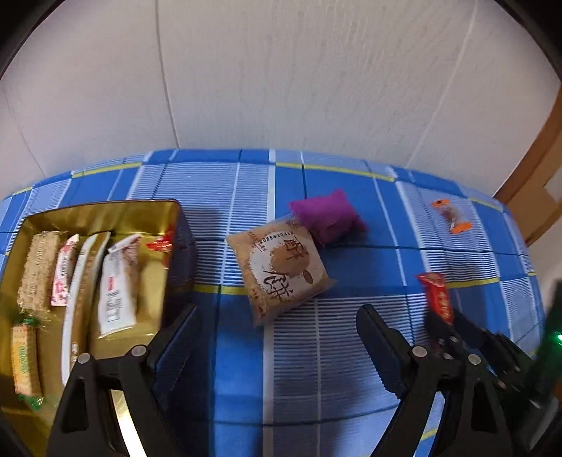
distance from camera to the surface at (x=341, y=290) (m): 0.178
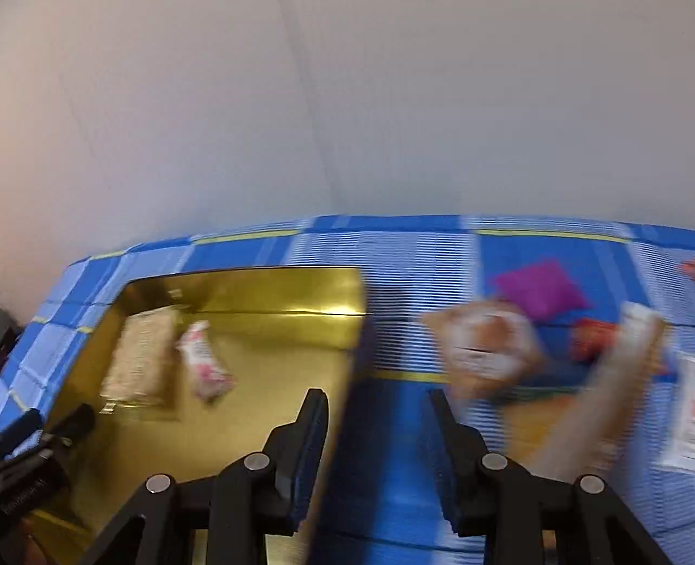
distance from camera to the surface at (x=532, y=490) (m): 0.059
